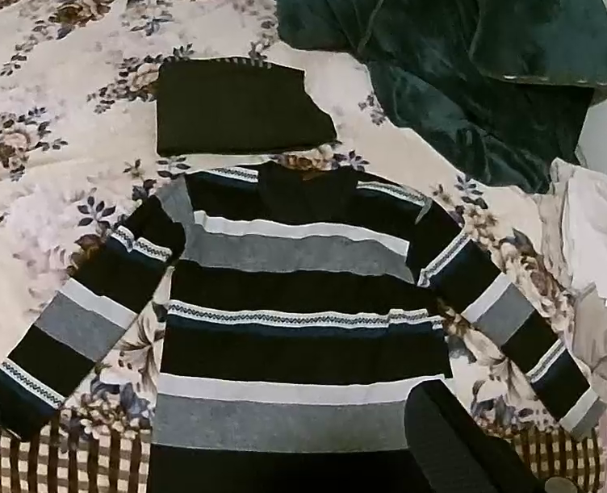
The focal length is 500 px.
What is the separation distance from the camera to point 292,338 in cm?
79.4

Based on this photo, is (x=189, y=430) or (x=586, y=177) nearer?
(x=189, y=430)

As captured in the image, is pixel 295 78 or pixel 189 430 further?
pixel 295 78

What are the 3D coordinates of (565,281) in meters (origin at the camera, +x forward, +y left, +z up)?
(0.911, -0.537, -0.070)

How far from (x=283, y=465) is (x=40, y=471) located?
35.8 cm

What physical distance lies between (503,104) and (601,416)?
26.76 inches

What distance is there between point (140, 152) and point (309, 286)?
407 mm

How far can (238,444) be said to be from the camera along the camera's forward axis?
681mm

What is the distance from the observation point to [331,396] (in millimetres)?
749

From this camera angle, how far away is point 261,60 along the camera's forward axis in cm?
106.2

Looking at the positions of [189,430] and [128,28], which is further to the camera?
[128,28]

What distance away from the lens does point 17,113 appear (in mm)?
891

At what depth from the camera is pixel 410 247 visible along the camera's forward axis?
941 millimetres

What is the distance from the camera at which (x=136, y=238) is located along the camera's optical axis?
2.696ft

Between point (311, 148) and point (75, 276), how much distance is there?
19.94 inches

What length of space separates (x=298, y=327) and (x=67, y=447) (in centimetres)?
40.8

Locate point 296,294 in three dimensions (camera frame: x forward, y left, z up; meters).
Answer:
(0.838, 0.011, -0.081)

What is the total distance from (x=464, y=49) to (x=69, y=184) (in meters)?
0.896

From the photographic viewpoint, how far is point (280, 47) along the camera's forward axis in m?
1.094

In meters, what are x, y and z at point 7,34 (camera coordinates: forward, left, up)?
(1.011, 0.720, 0.546)

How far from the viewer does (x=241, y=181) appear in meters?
0.929
